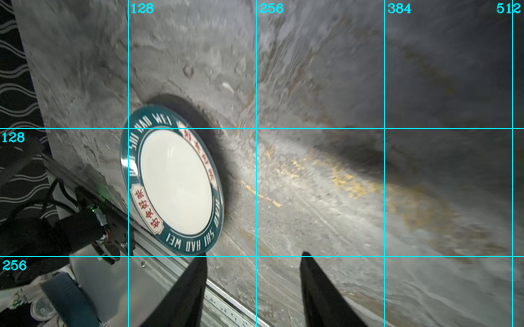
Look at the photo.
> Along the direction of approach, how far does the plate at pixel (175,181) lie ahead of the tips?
5.1 inches
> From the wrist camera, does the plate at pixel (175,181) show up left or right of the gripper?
Left
